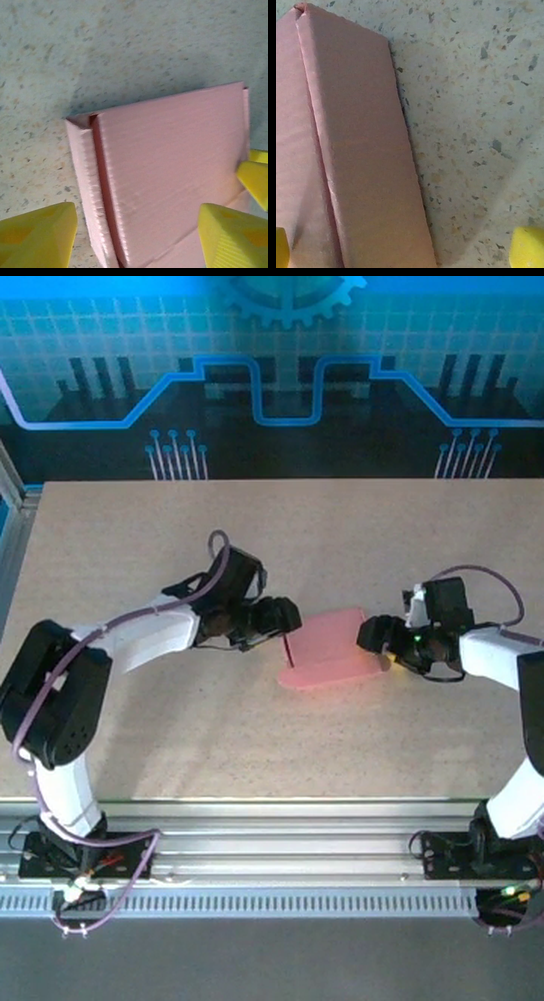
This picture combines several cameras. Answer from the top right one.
Operator: depth from camera for the point at 373,141
(Unit: centimeters) Answer in JSON.
Robot: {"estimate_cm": 10.0}
Operator: Quick one: depth of the point at 531,44? (Unit: centimeters) Answer in JSON.
Robot: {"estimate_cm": 9.3}
Operator: Any idea how far the point at 379,236 is from the point at 438,89? (Unit: centimeters) Answer in JSON.
Robot: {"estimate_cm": 5.6}
Operator: what is distance between the point at 290,11 and the point at 531,44
(Unit: centimeters) Answer in JSON.
Robot: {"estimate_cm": 7.6}
Operator: Which sits further from the lens, the point at 334,171 or the point at 400,36? Answer in JSON.
Robot: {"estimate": "point at 400,36"}
